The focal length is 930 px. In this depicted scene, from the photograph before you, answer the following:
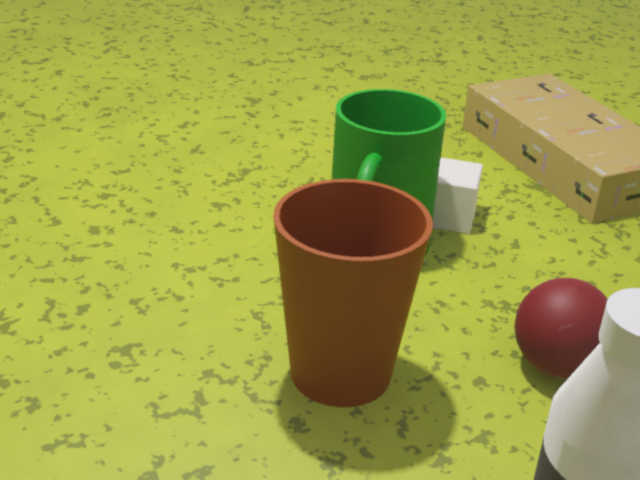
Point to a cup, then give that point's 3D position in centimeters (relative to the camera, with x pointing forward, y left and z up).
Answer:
(344, 293), at (44.9, -1.2, -2.6)

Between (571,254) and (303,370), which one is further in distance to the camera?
(571,254)

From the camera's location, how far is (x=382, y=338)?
475 millimetres

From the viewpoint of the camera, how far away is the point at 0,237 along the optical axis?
0.627 meters

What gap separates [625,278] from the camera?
0.622 meters

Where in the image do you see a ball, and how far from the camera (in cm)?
(559, 325), 49.7 cm

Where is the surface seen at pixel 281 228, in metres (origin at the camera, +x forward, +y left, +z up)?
(0.457, 0.019, 0.006)

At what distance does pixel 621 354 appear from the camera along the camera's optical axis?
0.310 metres

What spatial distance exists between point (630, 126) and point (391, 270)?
37.4 centimetres

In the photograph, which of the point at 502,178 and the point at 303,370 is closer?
the point at 303,370

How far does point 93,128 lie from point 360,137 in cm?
29.7

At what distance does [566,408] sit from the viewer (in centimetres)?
33.2

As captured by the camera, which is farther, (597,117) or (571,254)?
(597,117)

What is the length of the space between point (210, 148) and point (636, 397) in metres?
0.500

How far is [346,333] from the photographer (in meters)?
0.466

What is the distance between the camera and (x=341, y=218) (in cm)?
51.0

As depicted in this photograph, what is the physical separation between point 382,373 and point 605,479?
0.606 ft

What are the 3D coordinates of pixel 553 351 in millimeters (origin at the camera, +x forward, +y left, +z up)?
(500, -126, -60)

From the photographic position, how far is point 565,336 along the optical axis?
0.496 metres
